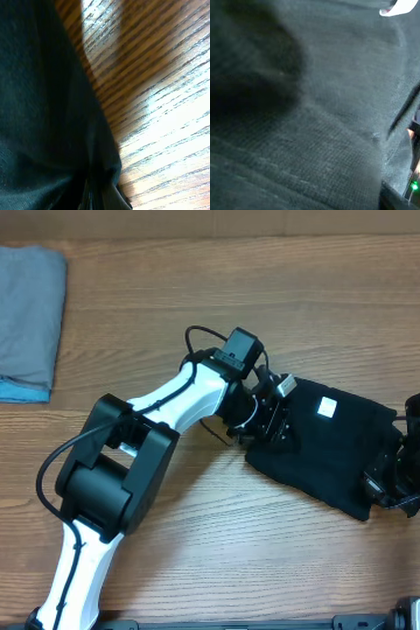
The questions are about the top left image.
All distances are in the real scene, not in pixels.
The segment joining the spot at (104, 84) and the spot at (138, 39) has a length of 2.0 centimeters.
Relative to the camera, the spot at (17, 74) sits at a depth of 6.9 centimeters.
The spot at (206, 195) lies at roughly 10.4 centimeters from the camera.
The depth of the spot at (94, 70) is 6.9 centimeters.
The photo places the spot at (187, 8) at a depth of 5.5 centimeters.
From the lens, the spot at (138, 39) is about 6.1 centimeters away.
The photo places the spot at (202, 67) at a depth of 6.4 centimeters.
